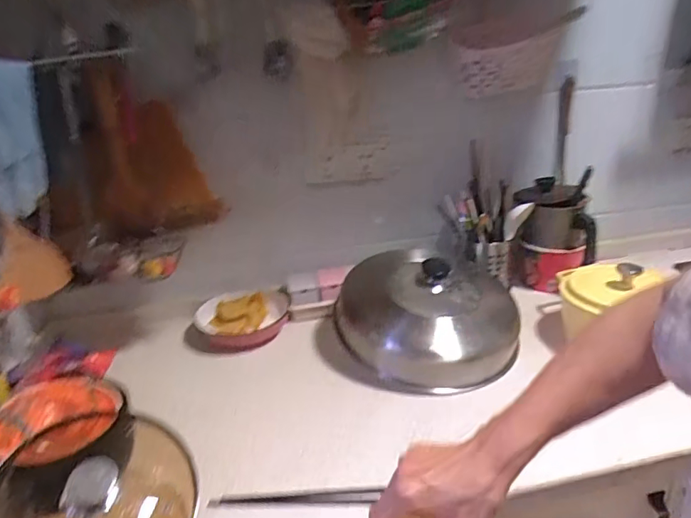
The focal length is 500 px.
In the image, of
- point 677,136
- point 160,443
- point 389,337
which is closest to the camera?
point 160,443

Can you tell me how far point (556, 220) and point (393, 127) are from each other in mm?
387

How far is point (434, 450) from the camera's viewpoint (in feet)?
1.369

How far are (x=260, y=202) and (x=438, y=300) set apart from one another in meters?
0.445

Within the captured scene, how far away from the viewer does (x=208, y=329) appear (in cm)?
97.4

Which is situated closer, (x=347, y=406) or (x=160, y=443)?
(x=160, y=443)

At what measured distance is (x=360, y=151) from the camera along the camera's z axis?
1062 millimetres

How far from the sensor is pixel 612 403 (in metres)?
0.412

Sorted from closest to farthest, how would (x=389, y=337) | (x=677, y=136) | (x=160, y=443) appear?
1. (x=160, y=443)
2. (x=389, y=337)
3. (x=677, y=136)

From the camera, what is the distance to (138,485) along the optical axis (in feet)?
2.275

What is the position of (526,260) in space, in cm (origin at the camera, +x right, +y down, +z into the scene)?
(38.7, 0.2, 107.5)

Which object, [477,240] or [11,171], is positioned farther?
[477,240]

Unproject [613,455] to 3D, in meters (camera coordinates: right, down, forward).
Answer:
(0.351, 0.258, 0.661)

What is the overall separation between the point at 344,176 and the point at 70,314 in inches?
25.00

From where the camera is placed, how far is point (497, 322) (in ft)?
3.004

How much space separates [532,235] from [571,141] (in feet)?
1.067

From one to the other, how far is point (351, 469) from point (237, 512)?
0.545 ft

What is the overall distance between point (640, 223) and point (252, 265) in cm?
96.3

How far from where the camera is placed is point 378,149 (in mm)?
1088

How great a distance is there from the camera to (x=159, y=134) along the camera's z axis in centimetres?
87.3

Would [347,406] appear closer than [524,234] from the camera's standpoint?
Yes

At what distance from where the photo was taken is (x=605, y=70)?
3.638 ft

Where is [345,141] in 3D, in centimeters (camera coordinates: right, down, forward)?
(0.0, -24.5, 105.3)
